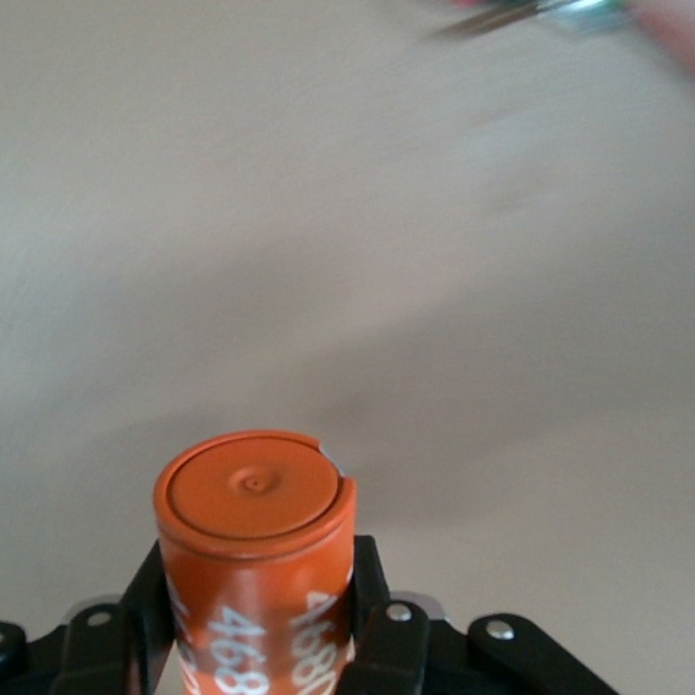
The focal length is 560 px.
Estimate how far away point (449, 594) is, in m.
0.233
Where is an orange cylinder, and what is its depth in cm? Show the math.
Position in the image: (254, 506)
Edge pixels: (164, 563), (352, 563)
Size in pixels = 352 - 164 = 188 px
True size ~ 4.2 cm
Depth = focal length * true size / size in pixels = 560 * 4.2 / 188 = 12.5 cm
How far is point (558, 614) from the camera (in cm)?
23.6
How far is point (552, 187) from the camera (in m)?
0.186
